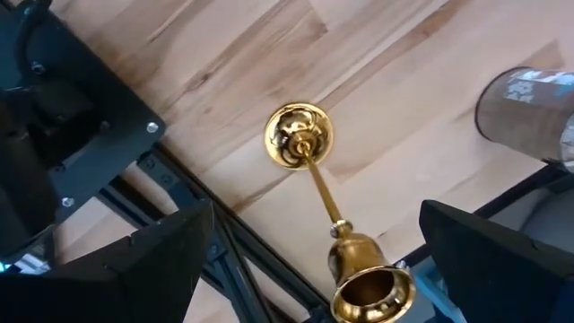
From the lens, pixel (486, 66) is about 27.7 cm away.
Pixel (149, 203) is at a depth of 28.7 cm.
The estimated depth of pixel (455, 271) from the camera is 8.5 cm.
